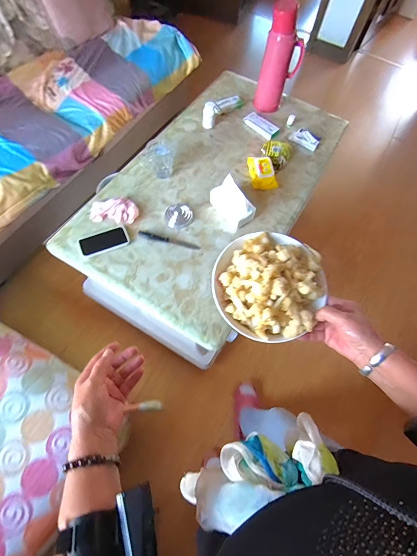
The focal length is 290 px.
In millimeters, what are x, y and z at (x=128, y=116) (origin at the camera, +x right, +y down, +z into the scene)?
(-397, -800, 1441)

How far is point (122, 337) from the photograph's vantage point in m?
1.40

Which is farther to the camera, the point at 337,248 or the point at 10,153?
the point at 337,248

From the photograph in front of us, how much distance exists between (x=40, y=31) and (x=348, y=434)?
2285mm

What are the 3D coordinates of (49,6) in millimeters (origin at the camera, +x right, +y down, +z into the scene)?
(-764, -1299, 1394)

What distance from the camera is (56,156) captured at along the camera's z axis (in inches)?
48.95

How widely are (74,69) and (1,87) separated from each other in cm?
37.0

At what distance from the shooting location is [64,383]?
0.87 meters

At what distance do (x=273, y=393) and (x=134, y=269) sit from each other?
757 mm

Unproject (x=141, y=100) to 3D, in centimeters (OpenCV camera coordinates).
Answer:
(-35.0, -92.9, 152.1)

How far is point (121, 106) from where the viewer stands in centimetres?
141.9

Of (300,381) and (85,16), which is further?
(85,16)

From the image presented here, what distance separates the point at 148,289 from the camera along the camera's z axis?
0.93 m

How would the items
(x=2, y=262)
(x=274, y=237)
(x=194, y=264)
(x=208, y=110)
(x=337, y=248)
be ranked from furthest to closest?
1. (x=337, y=248)
2. (x=2, y=262)
3. (x=208, y=110)
4. (x=194, y=264)
5. (x=274, y=237)

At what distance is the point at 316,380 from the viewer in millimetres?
1159

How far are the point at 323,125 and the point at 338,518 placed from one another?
151.9 centimetres

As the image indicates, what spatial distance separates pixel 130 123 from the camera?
4.773ft

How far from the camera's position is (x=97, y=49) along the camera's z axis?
5.069 ft

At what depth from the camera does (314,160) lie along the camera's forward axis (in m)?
1.21

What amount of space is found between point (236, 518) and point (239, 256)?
0.35 metres

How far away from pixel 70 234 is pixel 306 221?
161.0 centimetres

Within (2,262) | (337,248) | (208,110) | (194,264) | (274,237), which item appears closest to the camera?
(274,237)

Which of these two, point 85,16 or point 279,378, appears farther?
point 85,16
